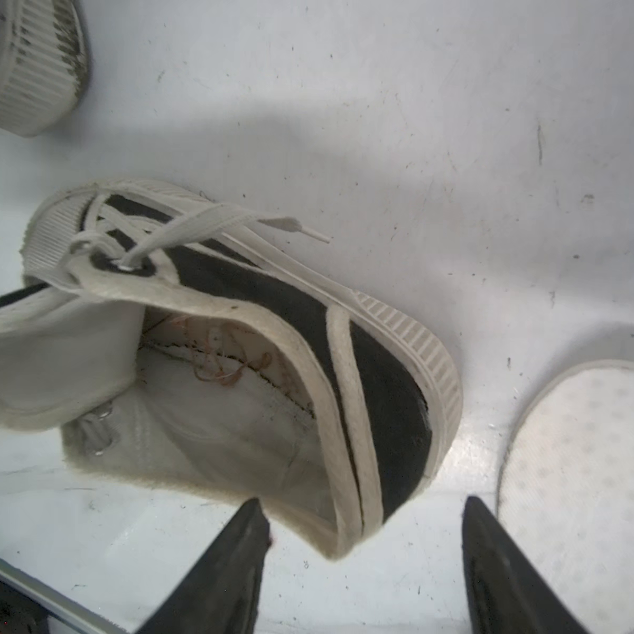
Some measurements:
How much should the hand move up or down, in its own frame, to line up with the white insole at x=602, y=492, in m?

It's 0.045 meters down in the gripper's frame.

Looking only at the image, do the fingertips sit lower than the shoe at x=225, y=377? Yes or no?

Yes.

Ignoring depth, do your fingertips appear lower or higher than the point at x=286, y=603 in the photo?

The fingertips are higher in the photo.

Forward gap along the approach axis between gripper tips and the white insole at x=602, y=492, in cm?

Approx. 4.4 centimeters.

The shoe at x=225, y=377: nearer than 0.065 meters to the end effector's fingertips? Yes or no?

No

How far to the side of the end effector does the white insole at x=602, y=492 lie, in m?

My estimate is 0.104 meters right.

